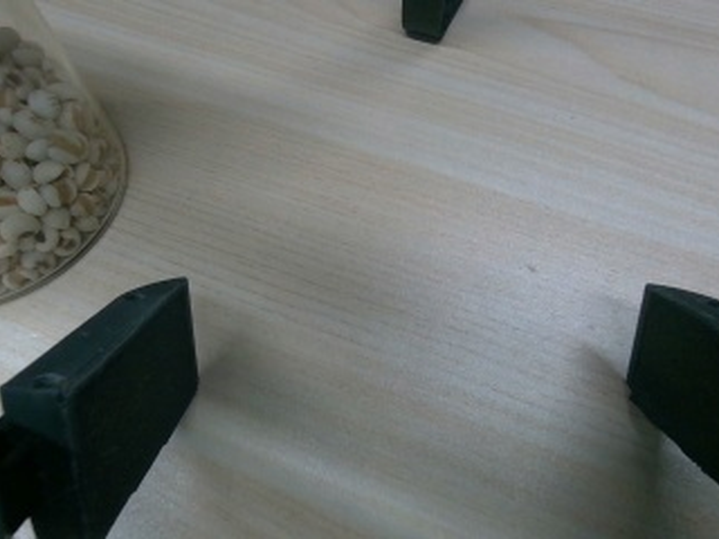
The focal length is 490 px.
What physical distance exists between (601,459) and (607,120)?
0.297ft

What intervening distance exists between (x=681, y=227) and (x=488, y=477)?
7.8cm

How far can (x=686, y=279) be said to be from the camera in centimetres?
11.0

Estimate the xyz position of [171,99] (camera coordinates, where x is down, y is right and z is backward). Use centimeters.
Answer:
(-4.8, -5.3, -13.7)

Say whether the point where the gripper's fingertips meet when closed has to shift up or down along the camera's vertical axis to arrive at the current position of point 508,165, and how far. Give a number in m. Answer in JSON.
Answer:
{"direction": "up", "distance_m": 0.036}

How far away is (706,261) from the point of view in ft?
0.369

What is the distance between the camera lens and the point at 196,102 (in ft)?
0.449

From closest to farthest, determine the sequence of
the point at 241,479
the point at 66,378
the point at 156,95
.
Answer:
the point at 66,378, the point at 241,479, the point at 156,95

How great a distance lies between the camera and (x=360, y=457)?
0.304ft

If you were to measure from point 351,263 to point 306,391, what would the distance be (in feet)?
0.101

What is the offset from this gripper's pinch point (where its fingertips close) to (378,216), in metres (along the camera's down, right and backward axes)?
(-0.021, -0.005, -0.006)

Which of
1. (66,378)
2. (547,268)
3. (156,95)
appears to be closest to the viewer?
(66,378)

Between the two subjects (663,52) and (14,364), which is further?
(663,52)

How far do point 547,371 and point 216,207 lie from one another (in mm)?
85

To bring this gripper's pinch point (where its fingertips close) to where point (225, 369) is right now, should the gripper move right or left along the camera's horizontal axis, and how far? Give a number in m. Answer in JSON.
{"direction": "left", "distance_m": 0.038}

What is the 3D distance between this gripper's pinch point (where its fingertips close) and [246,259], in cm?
3.8

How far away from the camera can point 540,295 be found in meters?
0.109

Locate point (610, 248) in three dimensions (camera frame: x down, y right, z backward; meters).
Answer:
(-0.005, 0.059, -0.114)

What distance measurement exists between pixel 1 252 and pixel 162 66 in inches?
2.93

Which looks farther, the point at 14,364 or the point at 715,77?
the point at 715,77

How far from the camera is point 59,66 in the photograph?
102 millimetres

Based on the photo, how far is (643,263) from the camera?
0.112 meters

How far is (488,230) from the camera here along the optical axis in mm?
117

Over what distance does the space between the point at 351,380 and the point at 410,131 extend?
2.74 inches

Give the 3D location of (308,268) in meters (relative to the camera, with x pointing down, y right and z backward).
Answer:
(0.000, -0.012, -0.112)

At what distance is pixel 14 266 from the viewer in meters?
0.102

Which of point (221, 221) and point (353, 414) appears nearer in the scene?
point (353, 414)
